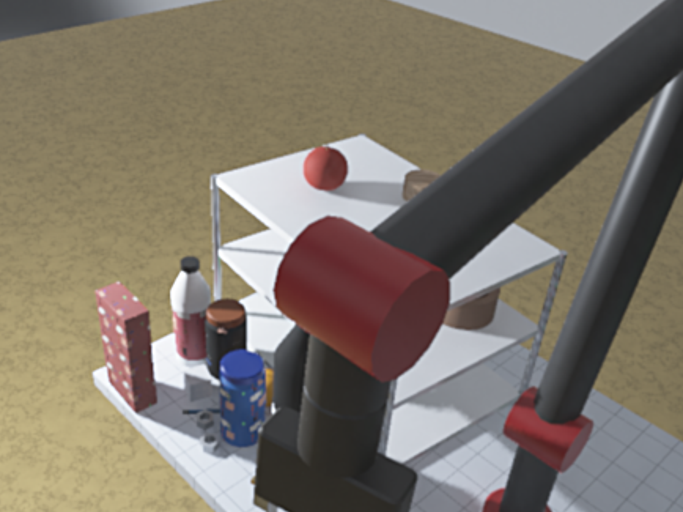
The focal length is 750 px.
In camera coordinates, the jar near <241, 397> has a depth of 40.7 in.
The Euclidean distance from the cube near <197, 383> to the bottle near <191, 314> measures 4.3 in.
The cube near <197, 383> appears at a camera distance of 45.3 in.
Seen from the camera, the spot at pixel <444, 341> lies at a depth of 43.5 in.
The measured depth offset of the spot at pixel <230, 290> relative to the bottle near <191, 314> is 69.9 in.
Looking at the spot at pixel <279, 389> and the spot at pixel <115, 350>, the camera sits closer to the spot at pixel <279, 389>.
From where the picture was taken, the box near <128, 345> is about 41.7 in away.
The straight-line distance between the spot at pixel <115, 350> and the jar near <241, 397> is 8.6 in.
